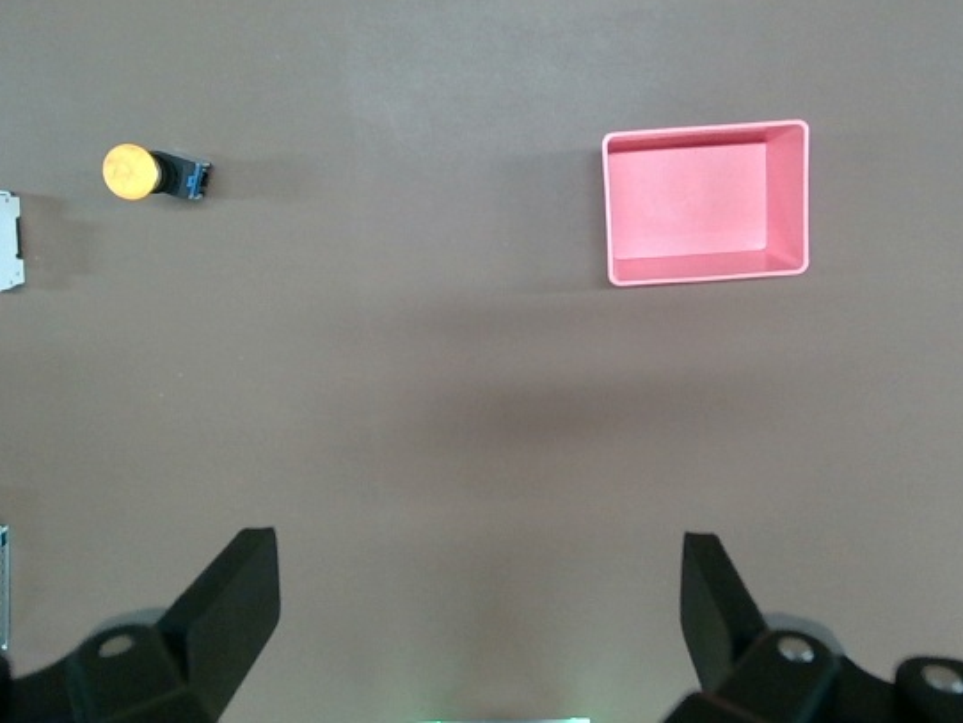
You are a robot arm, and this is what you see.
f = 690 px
### Is the pink bin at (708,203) sitting left or right of the fingertips?
right

### What's the distance between the gripper's fingertips and the yellow button (inches)?
17.4 inches

### Is the gripper going to be short of the pink bin even after moving 20 inches in the direction it points? Write 1 for yes and 0 for no.
0

### Looking through the wrist camera, do I go up or down to face the pink bin head-on?
up

